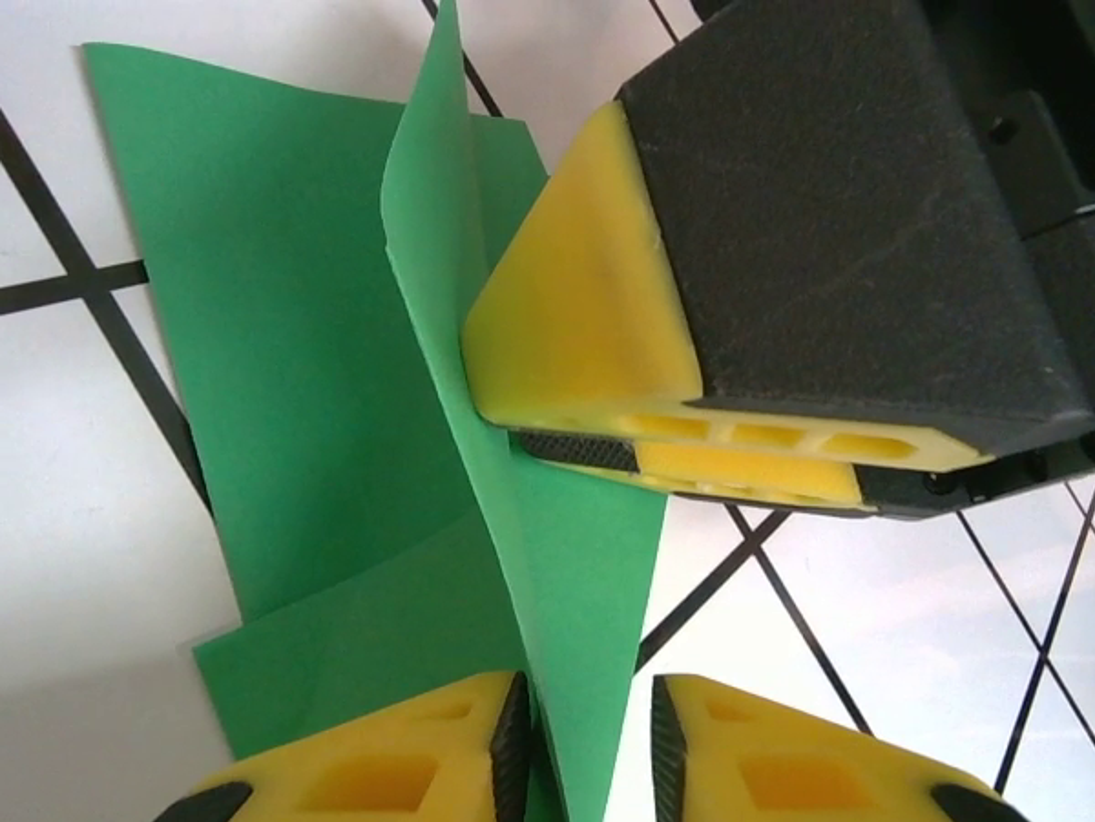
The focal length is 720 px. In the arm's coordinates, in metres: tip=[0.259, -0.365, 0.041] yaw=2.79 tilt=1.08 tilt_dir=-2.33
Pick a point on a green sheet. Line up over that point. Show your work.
Green sheet: pixel (331, 364)
Where the gripper would land: (470, 727)
Error right in the picture ≈ -0.032 m
Error up in the picture ≈ 0.056 m
Picture right, in the arm's axes = (cos(yaw), sin(yaw)) = (cos(2.79), sin(2.79)) = (-0.939, 0.344)
Picture up, in the arm's axes = (-sin(yaw), cos(yaw)) = (-0.344, -0.939)
Move = error right * picture right + error up * picture up = -0.032 * (-0.939, 0.344) + 0.056 * (-0.344, -0.939) = (0.011, -0.064) m
New position = tip + move = (0.259, -0.365) + (0.011, -0.064) = (0.270, -0.429) m
Length of the move = sqrt(0.011^2 + (-0.064)^2) = 0.065 m
Already lined up (within 0.02 m)? 0.065 >= 0.02, so no
